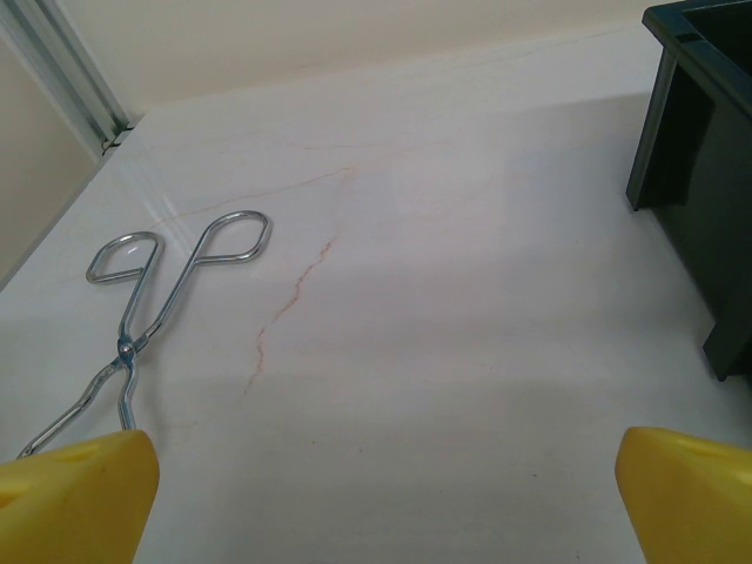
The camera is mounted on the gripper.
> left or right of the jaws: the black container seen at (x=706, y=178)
Right
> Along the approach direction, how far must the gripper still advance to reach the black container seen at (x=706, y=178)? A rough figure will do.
101 millimetres
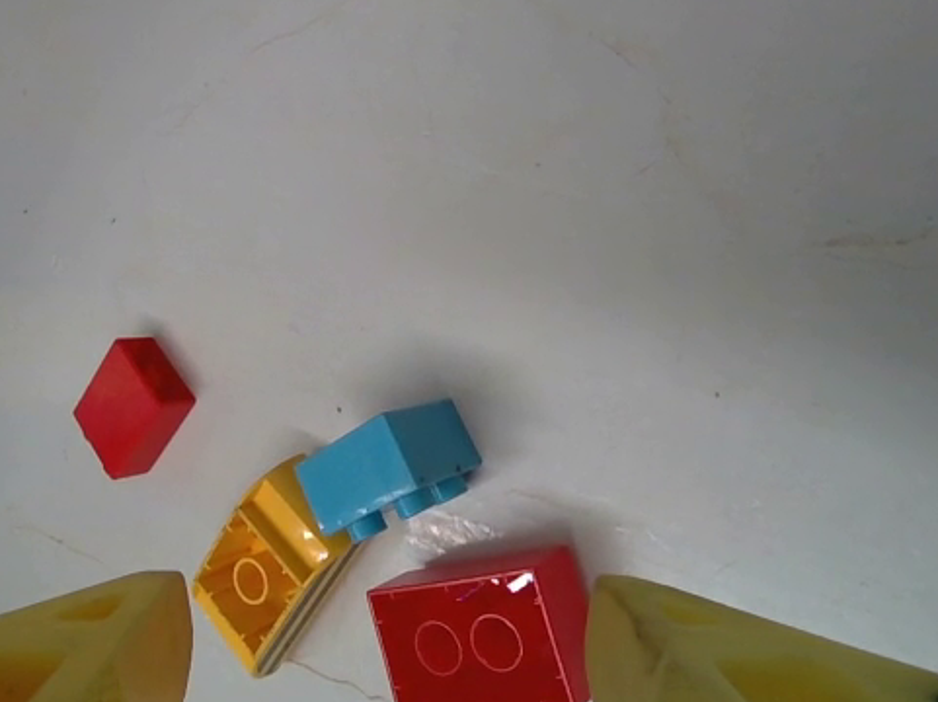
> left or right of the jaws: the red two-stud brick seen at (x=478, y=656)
Right
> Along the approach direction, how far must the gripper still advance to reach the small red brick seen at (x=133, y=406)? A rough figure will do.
146 millimetres
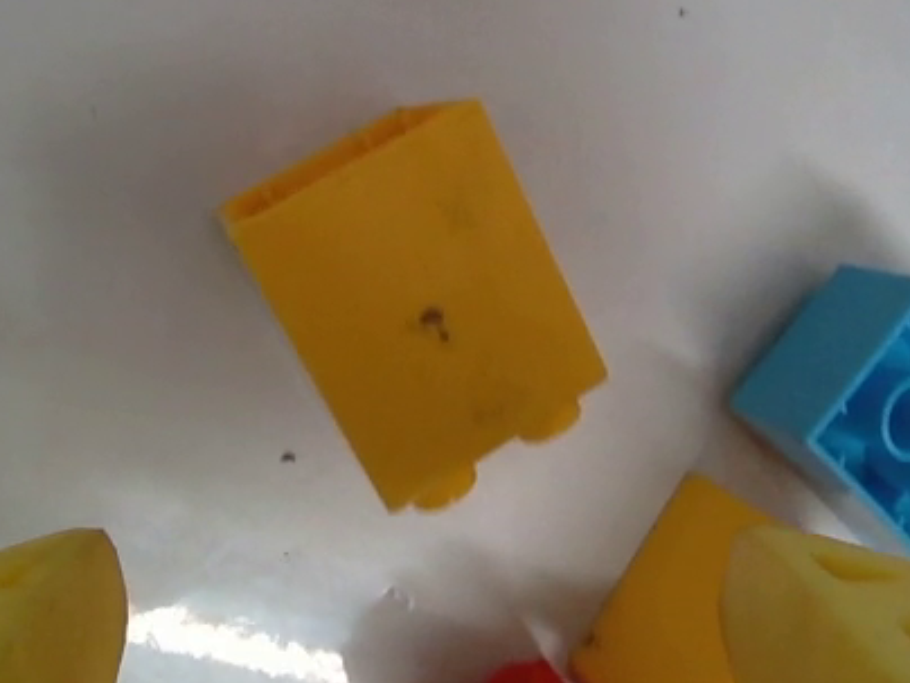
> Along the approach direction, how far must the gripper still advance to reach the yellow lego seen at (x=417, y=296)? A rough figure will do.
19 millimetres
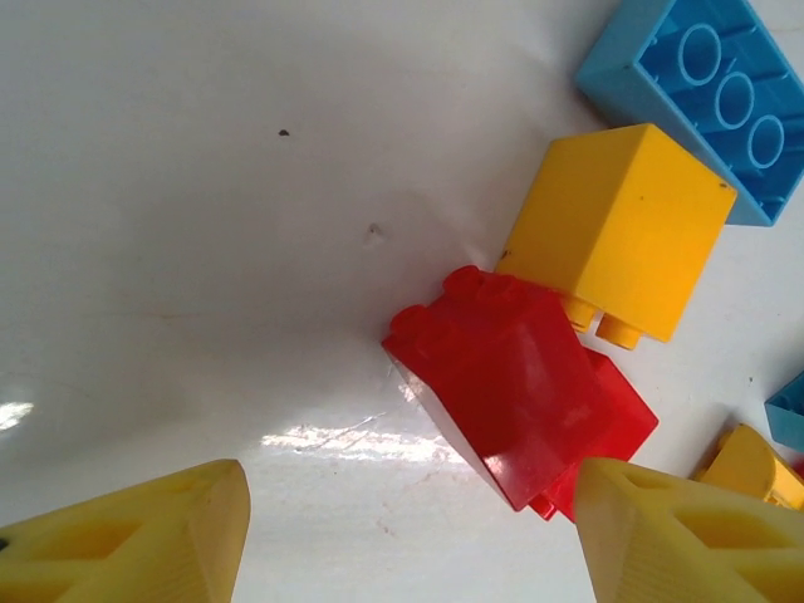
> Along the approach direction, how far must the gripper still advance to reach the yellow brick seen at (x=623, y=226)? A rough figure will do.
29 millimetres
